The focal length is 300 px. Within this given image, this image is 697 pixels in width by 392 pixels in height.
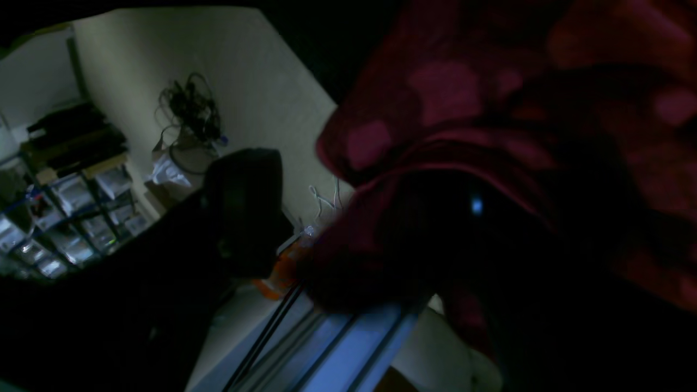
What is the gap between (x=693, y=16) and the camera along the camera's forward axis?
7.1 cm

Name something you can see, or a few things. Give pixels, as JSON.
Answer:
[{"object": "metal rail", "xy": [349, 349]}]
